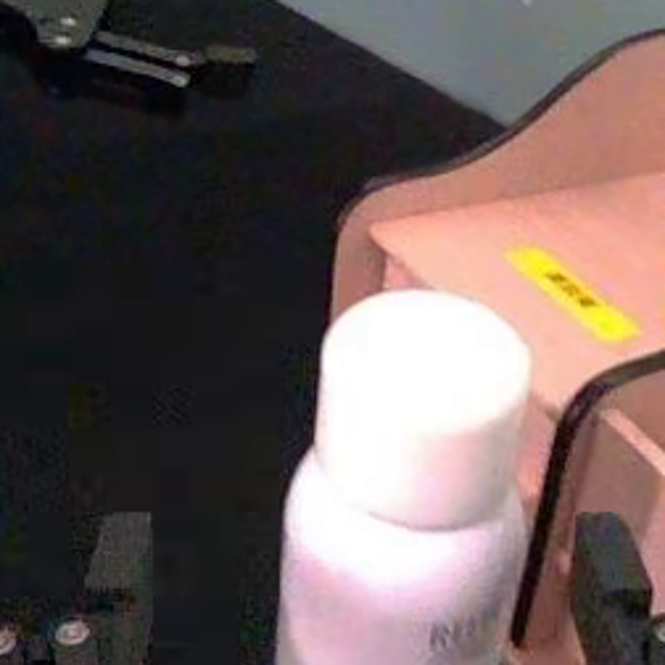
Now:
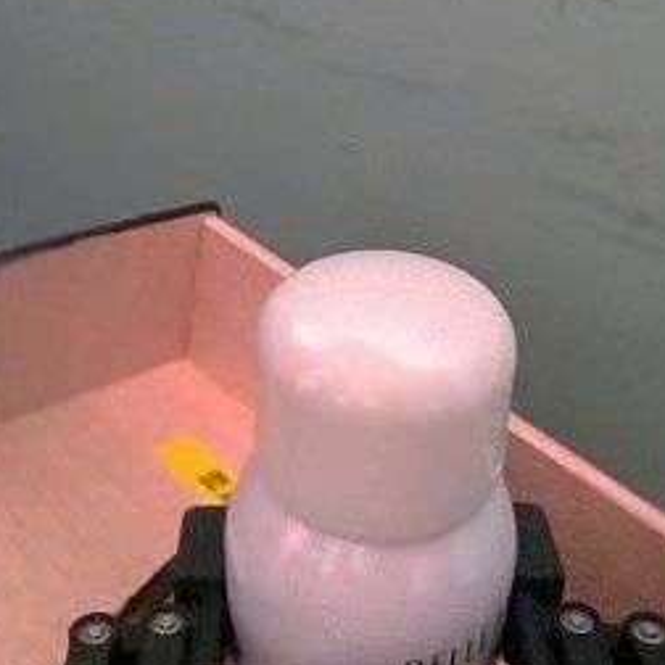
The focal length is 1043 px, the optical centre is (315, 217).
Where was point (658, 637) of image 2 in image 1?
on the gripper
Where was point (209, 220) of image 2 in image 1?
out of view
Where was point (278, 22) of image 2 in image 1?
out of view
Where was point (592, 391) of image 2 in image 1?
out of view
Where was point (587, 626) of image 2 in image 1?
on the gripper
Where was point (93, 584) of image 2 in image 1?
out of view
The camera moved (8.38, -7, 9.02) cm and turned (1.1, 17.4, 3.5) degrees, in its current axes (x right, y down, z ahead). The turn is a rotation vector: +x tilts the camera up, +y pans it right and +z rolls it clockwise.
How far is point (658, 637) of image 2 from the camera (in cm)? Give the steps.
Same point in image 1: it moves with the camera, so can't triangulate
Depth by eye ~ 13.7 cm
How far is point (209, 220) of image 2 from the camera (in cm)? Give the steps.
Same point in image 1: out of view, so can't triangulate
Depth by eye ~ 32.8 cm
